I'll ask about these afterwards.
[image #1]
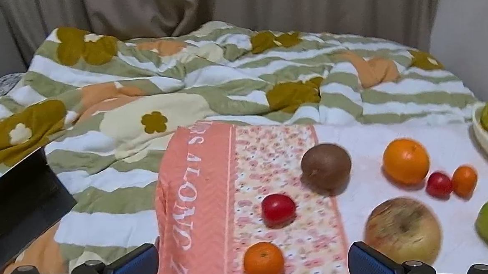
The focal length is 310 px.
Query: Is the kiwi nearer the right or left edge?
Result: right
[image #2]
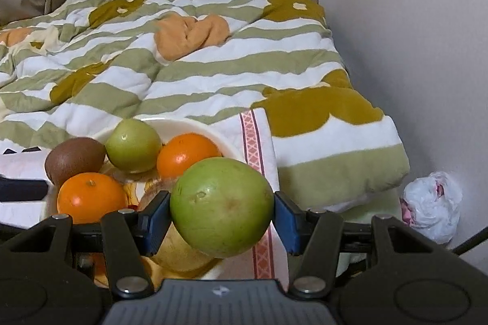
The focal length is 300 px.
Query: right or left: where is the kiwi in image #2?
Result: left
